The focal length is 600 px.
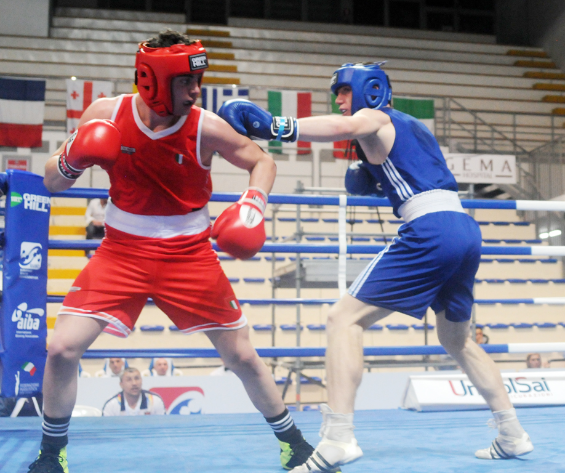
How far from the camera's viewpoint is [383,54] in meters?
12.4

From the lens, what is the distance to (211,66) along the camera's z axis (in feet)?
37.4

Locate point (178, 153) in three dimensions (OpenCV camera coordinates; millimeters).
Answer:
(-330, -262, 1894)

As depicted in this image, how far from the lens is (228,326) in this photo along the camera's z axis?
76.6 inches

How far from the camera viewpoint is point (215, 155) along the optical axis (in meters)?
10.4

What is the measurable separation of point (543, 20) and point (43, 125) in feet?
36.3

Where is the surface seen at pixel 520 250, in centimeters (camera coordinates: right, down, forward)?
(120, 7, 302)

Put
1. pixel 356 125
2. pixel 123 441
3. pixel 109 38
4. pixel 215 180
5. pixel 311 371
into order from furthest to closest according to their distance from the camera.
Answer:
pixel 109 38
pixel 215 180
pixel 311 371
pixel 123 441
pixel 356 125

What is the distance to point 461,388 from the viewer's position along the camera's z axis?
124 inches

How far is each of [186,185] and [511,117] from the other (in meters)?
11.4

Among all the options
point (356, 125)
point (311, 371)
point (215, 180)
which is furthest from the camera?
point (215, 180)

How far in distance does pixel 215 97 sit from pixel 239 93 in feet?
1.32

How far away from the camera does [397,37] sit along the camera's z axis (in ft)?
42.5

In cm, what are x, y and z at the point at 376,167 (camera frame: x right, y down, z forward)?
(34, -25, 215)

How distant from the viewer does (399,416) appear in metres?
2.95

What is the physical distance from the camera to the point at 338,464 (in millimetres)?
1810

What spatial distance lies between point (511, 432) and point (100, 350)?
1780mm

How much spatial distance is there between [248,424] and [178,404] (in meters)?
2.16

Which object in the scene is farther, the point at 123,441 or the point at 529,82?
the point at 529,82

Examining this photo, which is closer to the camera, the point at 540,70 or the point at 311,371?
the point at 311,371

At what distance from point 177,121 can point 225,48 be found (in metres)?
10.6

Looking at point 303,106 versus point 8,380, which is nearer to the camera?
point 8,380

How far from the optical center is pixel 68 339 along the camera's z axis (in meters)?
1.80
